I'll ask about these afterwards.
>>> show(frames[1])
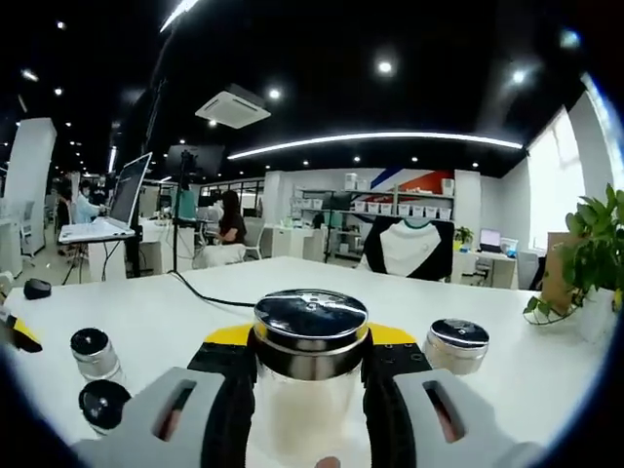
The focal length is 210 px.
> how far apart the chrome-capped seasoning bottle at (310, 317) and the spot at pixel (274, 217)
5.47 meters
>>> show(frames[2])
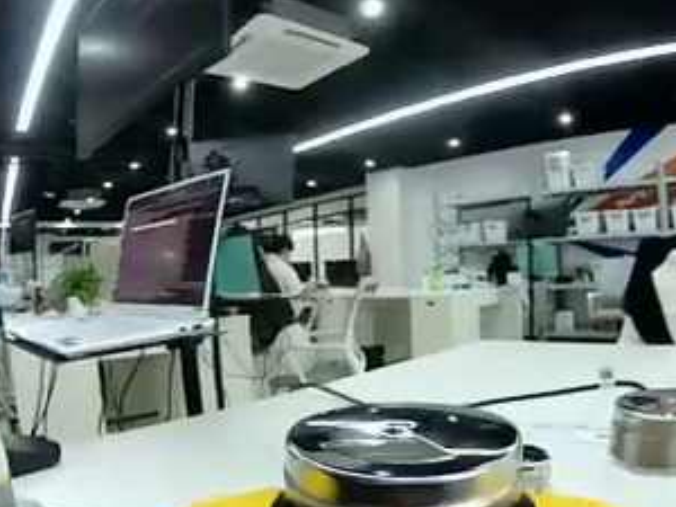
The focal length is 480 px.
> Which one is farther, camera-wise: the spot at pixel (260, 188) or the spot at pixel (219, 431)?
The spot at pixel (260, 188)
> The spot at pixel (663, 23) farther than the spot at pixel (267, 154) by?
0.73 meters
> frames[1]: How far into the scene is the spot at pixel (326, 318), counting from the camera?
0.09 meters
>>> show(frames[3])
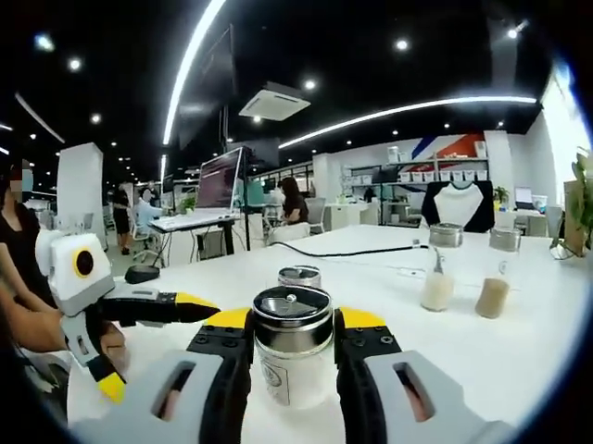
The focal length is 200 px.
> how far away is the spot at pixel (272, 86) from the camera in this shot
2.36 meters
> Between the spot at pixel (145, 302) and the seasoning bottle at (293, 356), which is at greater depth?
The spot at pixel (145, 302)
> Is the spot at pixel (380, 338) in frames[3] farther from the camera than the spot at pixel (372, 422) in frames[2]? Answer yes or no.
No
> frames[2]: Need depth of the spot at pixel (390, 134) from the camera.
5.60 meters
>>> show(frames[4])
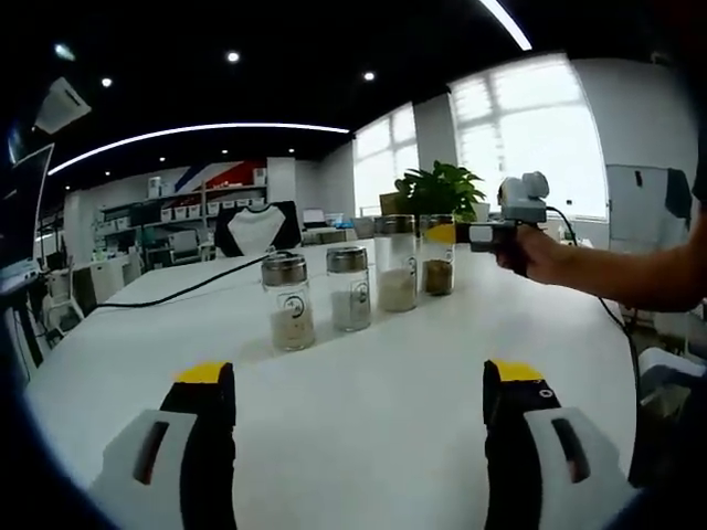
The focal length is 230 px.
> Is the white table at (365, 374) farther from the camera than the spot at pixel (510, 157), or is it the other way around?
The spot at pixel (510, 157)
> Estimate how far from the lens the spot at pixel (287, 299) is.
0.20 meters
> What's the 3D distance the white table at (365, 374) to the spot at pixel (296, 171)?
5.63 meters
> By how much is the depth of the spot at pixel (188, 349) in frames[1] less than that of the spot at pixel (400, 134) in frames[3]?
4.22 meters
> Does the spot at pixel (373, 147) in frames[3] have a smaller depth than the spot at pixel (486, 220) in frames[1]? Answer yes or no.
No
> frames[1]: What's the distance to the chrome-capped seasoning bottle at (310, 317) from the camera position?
0.09 meters
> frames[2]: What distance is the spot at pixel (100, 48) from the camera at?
0.87 meters
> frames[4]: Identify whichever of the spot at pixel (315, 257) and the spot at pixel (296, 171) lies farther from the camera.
The spot at pixel (296, 171)
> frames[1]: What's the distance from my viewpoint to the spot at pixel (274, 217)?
5.45 meters
